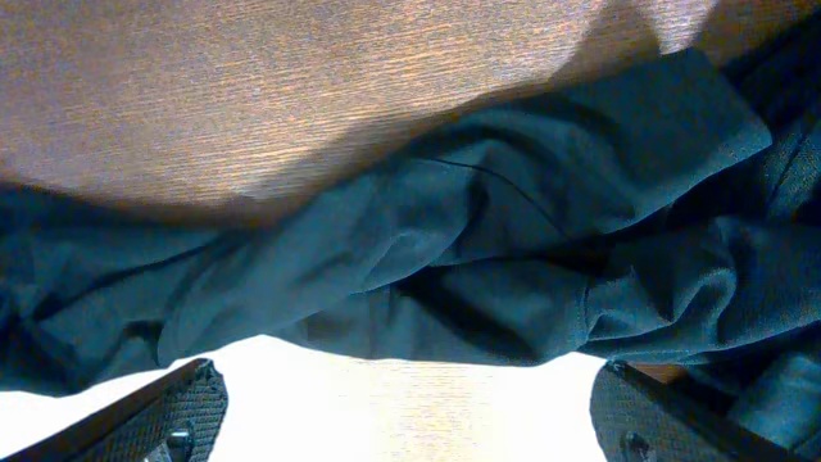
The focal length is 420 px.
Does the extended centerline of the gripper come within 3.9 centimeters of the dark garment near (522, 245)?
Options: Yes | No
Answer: No
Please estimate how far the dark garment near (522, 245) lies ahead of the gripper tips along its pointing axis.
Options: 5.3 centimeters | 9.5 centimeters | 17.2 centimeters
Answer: 9.5 centimeters
